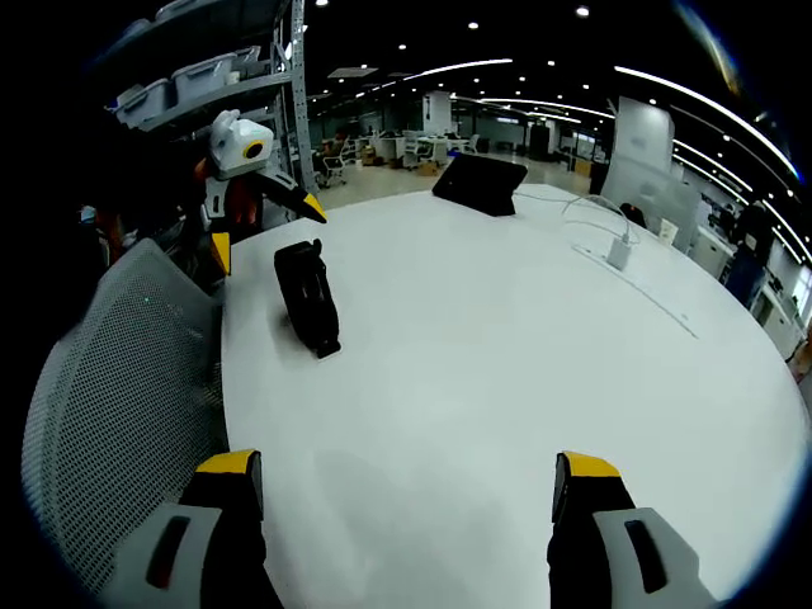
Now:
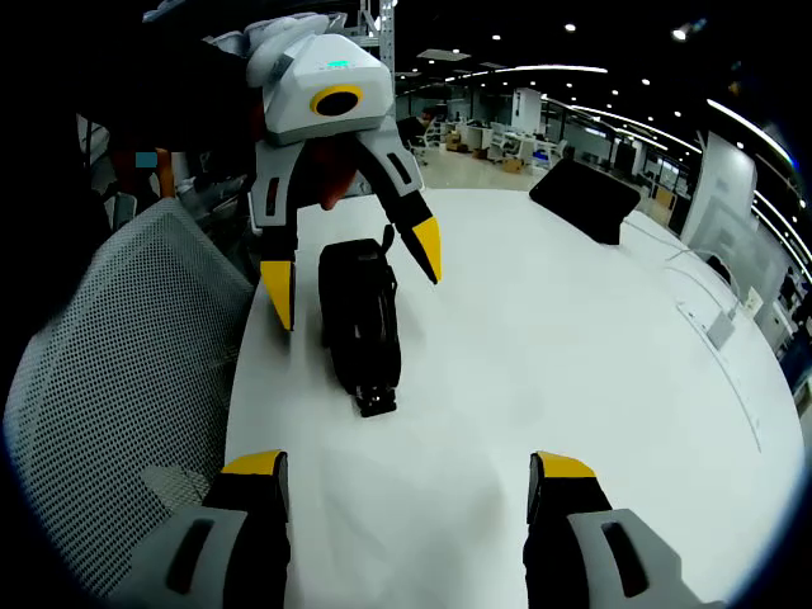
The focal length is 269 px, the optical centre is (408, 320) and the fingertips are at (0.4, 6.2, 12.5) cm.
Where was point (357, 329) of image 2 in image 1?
[304, 290]
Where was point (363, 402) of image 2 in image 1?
[318, 349]
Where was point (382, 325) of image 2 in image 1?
[320, 291]
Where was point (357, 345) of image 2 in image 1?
[306, 305]
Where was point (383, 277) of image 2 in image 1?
[317, 263]
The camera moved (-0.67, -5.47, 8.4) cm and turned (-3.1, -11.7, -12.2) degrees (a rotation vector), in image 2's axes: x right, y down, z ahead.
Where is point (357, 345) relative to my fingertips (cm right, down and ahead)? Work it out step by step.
Match in image 1: (306, 305)
Lens distortion: small
With the camera's turn undone = (306, 305) rotated by (3.1, 11.7, 12.2) degrees = (371, 277)
Disparity in y = 277 - 345 = -68 px
Pixels from centre = 277 - 320 = -43 px
Depth = (focal length · move down - pixels from centre · move ahead) / disparity = (269 · (-5.47) - (-43) · 8.4) / (-68) = (-1471.43 - (-361.2)) / (-68) = -1110.23 / (-68) = 16.3 cm
Right of the camera = (x - centre x) · depth / focal length = (357 - 408) · 16.3 / 269 = -3.1 cm
Down from the camera = (y - centre y) · depth / focal length = (345 - 320) · 16.3 / 269 = 1.5 cm
From the fingertips = (right, down, depth) - fingertips = (-3.1, 1.5, 16.3) - (0.4, 6.2, 12.5) = (-3.5, -4.7, 3.8) cm
Between the fingers? no
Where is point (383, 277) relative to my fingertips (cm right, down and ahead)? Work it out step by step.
Match in image 1: (317, 263)
Lens distortion: too large to triangulate
Estimated depth ≈ 15.9 cm
Right of the camera = (x - centre x) · depth / focal length = (383 - 408) · 15.9 / 269 = -1.5 cm
Down from the camera = (y - centre y) · depth / focal length = (277 - 320) · 15.9 / 269 = -2.5 cm
From the fingertips = (right, down, depth) - fingertips = (-1.5, -2.5, 15.9) - (0.4, 6.2, 12.5) = (-1.9, -8.7, 3.4) cm
Between the fingers? no
